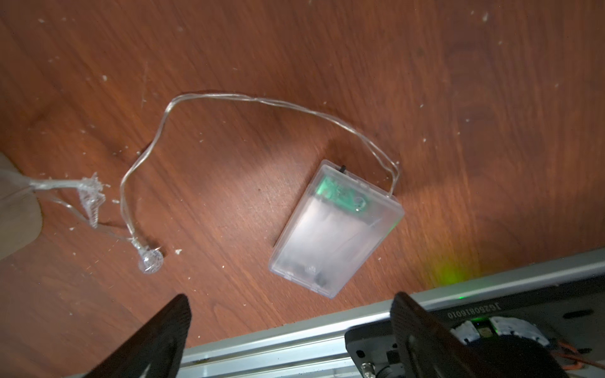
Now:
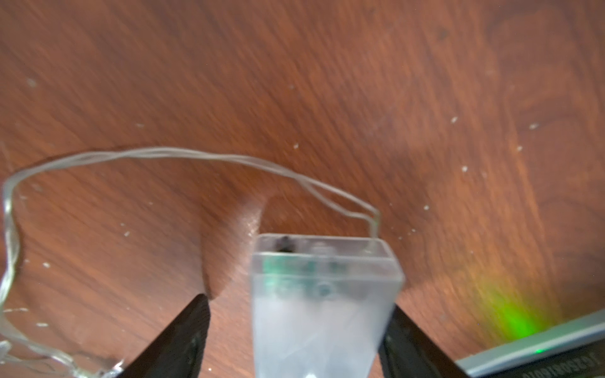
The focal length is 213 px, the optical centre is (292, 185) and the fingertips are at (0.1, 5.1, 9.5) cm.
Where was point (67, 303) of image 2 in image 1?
[141, 188]
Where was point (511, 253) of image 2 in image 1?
[448, 209]
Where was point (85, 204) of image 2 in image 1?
[182, 114]
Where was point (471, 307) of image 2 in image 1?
[418, 249]
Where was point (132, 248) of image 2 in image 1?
[201, 152]
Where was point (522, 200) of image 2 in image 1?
[458, 170]
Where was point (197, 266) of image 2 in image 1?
[240, 175]
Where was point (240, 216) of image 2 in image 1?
[279, 144]
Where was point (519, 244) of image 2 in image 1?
[454, 203]
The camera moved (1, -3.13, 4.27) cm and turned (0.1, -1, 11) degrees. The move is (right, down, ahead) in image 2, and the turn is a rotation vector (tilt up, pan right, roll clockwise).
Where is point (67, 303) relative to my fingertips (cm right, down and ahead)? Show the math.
Same point in image 1: (141, 188)
Lens distortion: small
With the camera's turn undone = (141, 188) rotated by (-0.1, 1, -11) degrees = (150, 216)
Disparity in y = 216 - 303 = -87 px
Pixels from centre = 216 - 185 = 31 px
Depth = (focal length · move down - pixels from centre · move ahead) / disparity = (213 · (-3.13) - 31 · 4.27) / (-87) = (-666.69 - 132.37) / (-87) = -799.06 / (-87) = 9.2 cm
Right of the camera ≈ -9.7 cm
Down from the camera ≈ 4.8 cm
From the fingertips = (right, down, depth) - fingertips = (-9.7, 4.8, 9.2) - (0.1, 5.1, 9.5) = (-9.8, -0.3, -0.3) cm
Between the fingers? no
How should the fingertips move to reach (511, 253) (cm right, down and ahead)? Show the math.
Same point in image 1: (448, 209)
Lens distortion: small
With the camera's turn undone = (448, 209) rotated by (-0.1, 1, -11) degrees = (456, 179)
Disparity in y = 179 - 253 = -74 px
Pixels from centre = 179 - 185 = -6 px
Depth = (focal length · move down - pixels from centre · move ahead) / disparity = (213 · (-3.13) - (-6) · 4.27) / (-74) = (-666.69 - (-25.62)) / (-74) = -641.07 / (-74) = 8.7 cm
Right of the camera ≈ 9.0 cm
Down from the camera ≈ 2.6 cm
From the fingertips = (right, down, depth) - fingertips = (9.0, 2.6, 8.7) - (0.1, 5.1, 9.5) = (8.9, -2.5, -0.8) cm
Between the fingers? no
